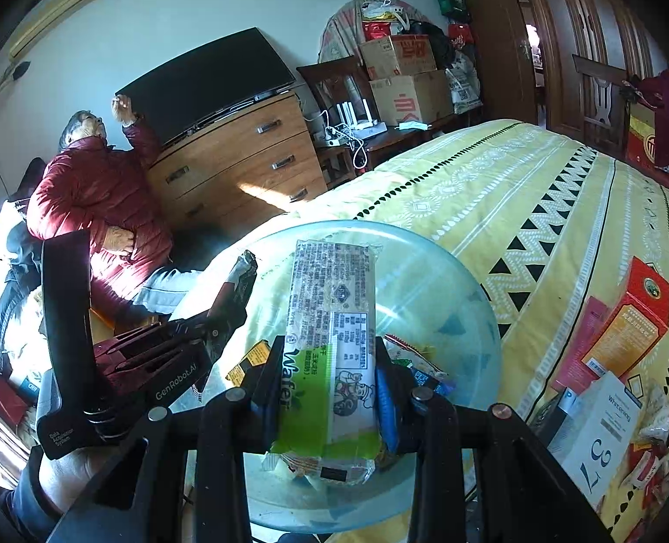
Estimate depth: the surface at 215,415. Roughly is fine.
0.06 metres
Report the depth value at the surface at 359,110. Roughly is fine.
1.33 metres
From the camera's point of view, is the surface at 200,94 or the surface at 420,59 farther away?
the surface at 420,59
Depth to the surface at 238,164, please. Roughly is fine.
1.00 metres
Give the depth of the surface at 243,98 relative to the camera. Roughly is fine.
0.97 metres
From where this photo was taken, how far away is the surface at 252,357? Roughly is fine.
0.31 metres
